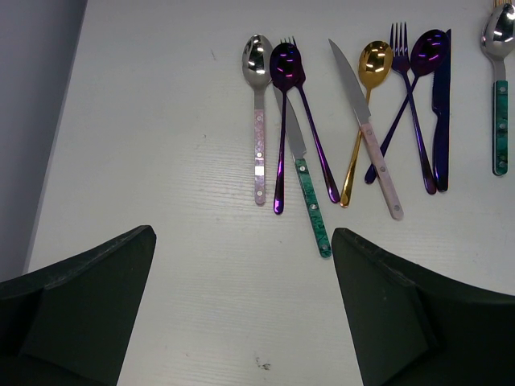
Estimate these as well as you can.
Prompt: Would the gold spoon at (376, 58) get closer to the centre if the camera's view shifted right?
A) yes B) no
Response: A

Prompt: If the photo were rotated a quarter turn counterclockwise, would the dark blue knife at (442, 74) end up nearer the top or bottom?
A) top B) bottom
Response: A

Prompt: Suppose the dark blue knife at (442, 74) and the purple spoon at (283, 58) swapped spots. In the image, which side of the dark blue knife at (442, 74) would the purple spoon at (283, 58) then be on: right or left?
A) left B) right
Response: B

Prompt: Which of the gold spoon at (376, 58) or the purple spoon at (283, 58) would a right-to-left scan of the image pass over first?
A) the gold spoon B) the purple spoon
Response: A

